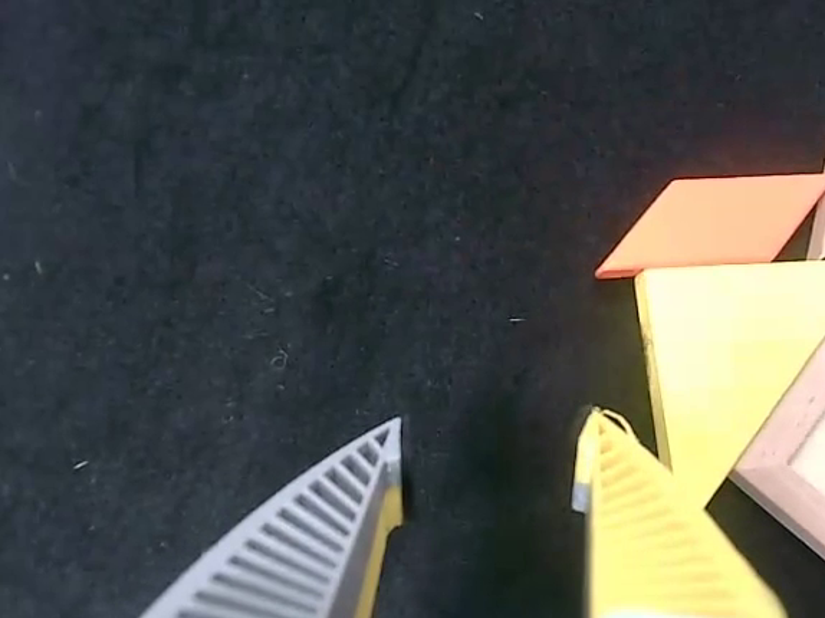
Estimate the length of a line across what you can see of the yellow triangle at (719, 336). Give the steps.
Physical size ~ 4.9 cm
Edge pixels: (636, 278), (788, 384)
Apparent size = sqrt((788 - 636)**2 + (384 - 278)**2) = 185 px
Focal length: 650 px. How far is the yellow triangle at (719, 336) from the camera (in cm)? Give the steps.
Depth = focal length * physical size / apparent size = 650 * 4.9 / 185 = 17.2 cm
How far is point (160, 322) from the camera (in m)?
0.171
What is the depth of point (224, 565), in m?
0.092
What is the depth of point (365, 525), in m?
0.105
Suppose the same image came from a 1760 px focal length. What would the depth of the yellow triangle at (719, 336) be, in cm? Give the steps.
Depth = focal length * physical size / apparent size = 1760 * 4.9 / 185 = 46.6 cm
